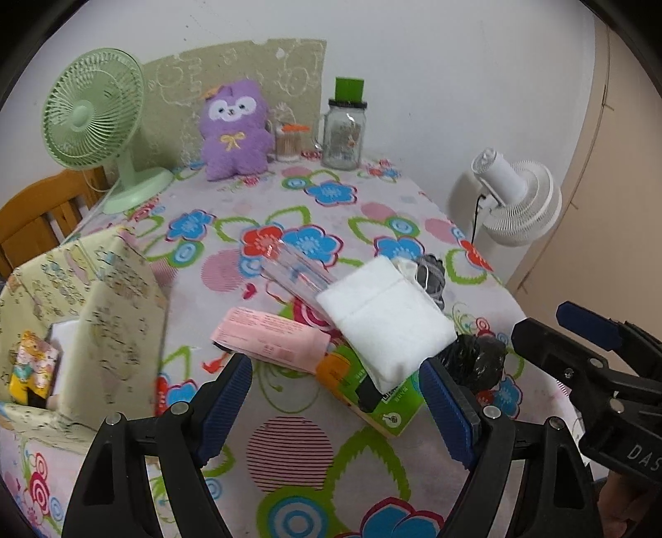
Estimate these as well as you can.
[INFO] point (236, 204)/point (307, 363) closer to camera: point (307, 363)
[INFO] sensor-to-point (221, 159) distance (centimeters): 37.7
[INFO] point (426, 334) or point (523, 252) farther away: point (523, 252)
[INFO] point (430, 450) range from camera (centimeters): 14.7
